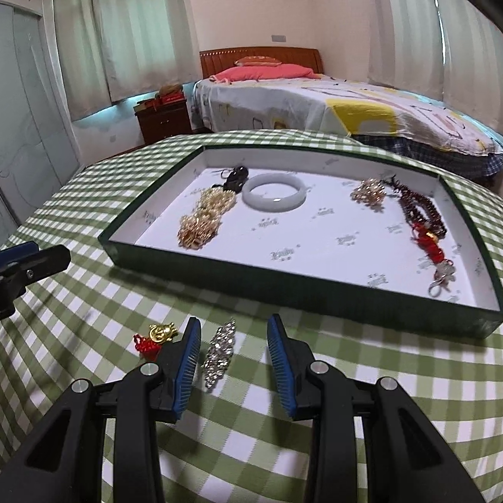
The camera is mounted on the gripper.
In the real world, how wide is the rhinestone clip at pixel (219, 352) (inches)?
Best guess: 0.6 in.
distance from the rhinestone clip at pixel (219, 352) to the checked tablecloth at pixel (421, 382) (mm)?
It's about 129 mm.
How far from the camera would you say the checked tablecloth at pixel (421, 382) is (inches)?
I'd estimate 3.8 in.
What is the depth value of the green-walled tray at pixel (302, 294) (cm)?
The depth is 13.5 cm.
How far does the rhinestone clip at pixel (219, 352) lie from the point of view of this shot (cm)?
13.2 cm, roughly.
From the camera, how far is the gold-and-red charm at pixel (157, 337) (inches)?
Approximately 5.6 in.
